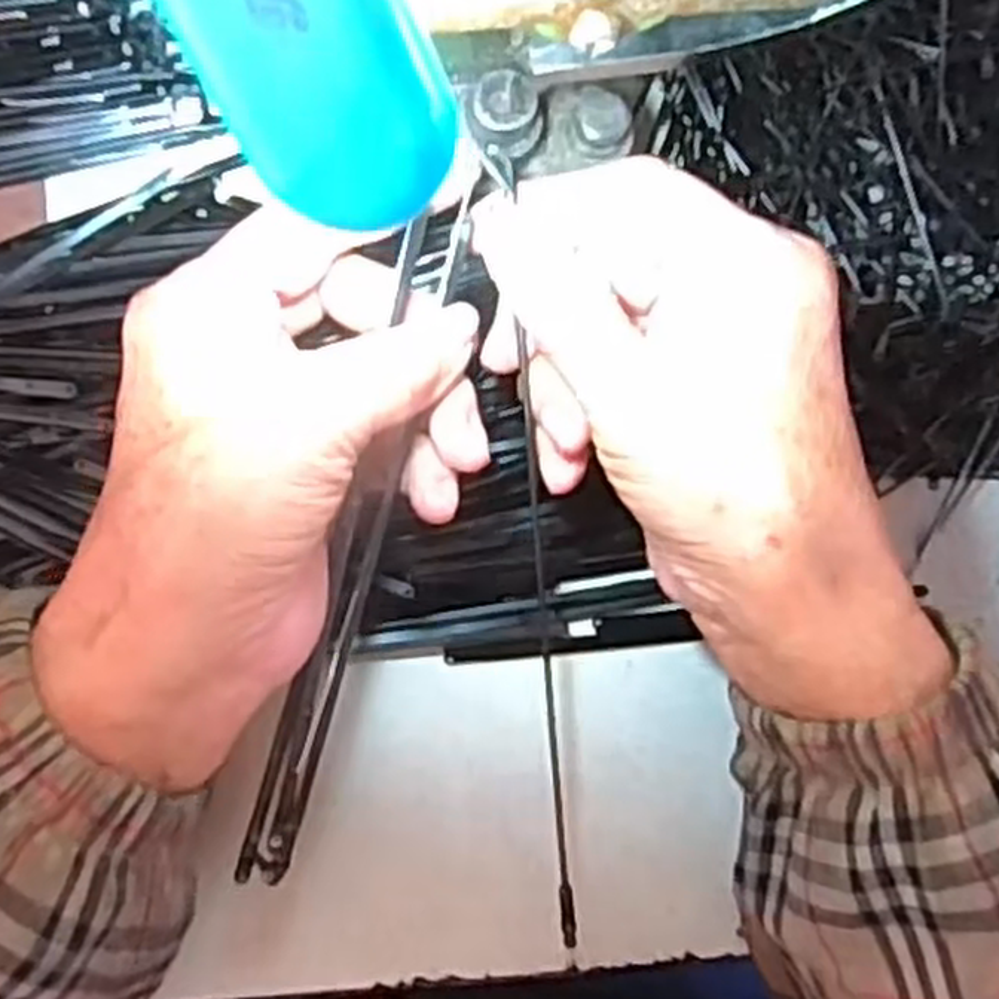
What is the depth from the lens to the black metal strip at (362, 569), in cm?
27.5
